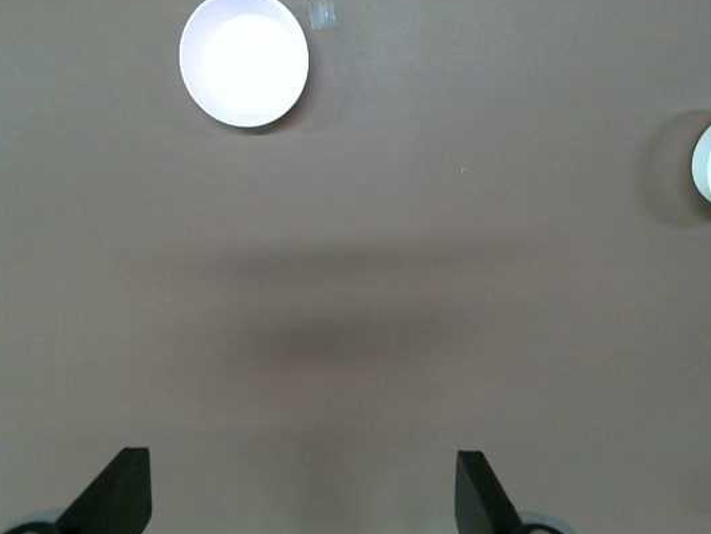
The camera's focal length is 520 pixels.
which one is more distant the pink bowl at pixel (x=243, y=55) or point (x=573, y=389)
Reply in plain English.
Answer:
Probably point (x=573, y=389).
What is the range offset of point (x=107, y=330) behind point (x=90, y=12)? Reply in plain English.
Answer:
Approximately 8.5 cm.
Quick one: depth of point (x=556, y=66)? Reply in plain English.
Answer:
Approximately 51.0 cm.
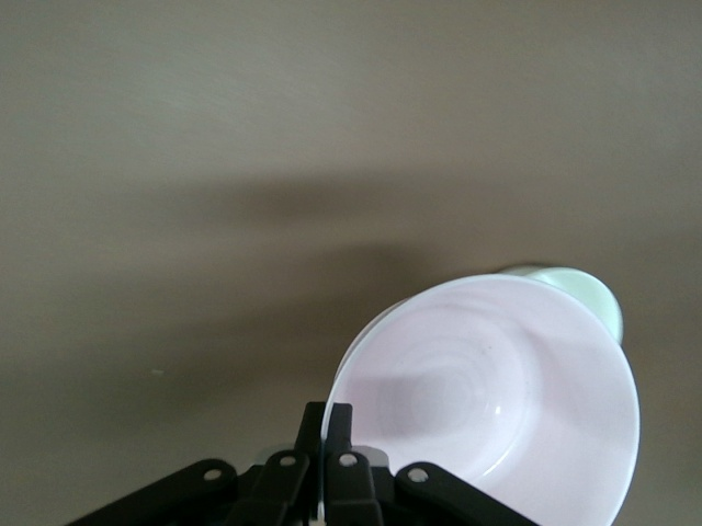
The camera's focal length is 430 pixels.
which one is more distant the pink bowl at pixel (x=494, y=407) or point (x=264, y=259)
Reply in plain English.
Answer:
Probably point (x=264, y=259).
What is the range offset of point (x=60, y=331) behind point (x=338, y=505)? Reply in plain English.
Answer:
Approximately 19.6 cm.
Quick one: depth of point (x=299, y=445)? Reply in plain English.
Answer:
Approximately 12.8 cm.
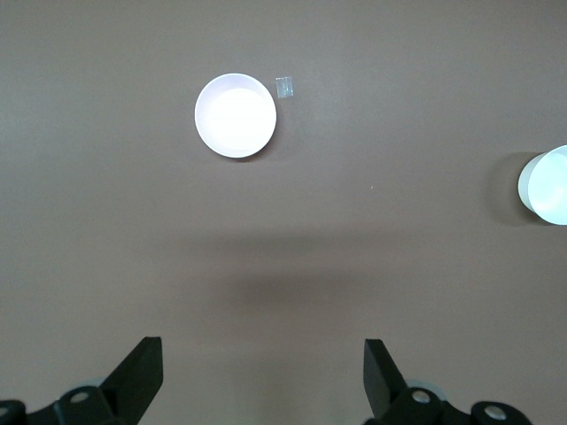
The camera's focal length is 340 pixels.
Quick one: depth of the white bowl at pixel (x=545, y=184)? Reply in plain English.
Answer:
Approximately 53.2 cm.
